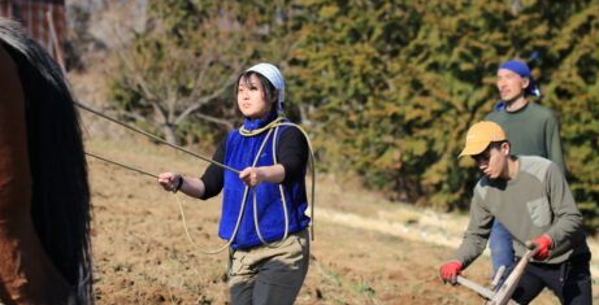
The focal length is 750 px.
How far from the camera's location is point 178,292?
217 inches

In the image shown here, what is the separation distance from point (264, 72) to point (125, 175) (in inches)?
321

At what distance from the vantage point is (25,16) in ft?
62.8

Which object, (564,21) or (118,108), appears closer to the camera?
(564,21)

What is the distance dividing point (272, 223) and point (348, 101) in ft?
37.7

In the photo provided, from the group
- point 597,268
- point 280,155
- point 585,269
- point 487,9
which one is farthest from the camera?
point 487,9

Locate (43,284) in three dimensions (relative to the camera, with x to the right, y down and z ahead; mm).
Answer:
(-967, 500, 2770)

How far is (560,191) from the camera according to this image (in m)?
4.16

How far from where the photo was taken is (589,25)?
11.9 meters

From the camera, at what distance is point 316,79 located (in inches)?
604

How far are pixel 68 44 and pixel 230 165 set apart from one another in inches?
885

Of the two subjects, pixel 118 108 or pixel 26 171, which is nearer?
pixel 26 171

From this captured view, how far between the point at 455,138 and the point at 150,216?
19.0 feet

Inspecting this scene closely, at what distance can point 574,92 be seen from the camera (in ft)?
35.4

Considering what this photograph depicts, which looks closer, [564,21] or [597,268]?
[597,268]

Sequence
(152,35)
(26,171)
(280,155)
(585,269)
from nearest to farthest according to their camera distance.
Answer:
(26,171) → (280,155) → (585,269) → (152,35)

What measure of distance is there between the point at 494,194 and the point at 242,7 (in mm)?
15519

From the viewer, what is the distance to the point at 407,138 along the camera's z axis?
13196mm

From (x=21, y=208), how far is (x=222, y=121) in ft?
49.6

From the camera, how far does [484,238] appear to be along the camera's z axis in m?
4.45

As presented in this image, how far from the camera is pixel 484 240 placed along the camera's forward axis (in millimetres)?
4448

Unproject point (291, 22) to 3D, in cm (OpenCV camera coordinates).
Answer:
(-20, -315, 1843)

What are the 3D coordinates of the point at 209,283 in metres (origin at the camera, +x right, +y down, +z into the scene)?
(-0.72, 1.05, 5.96)
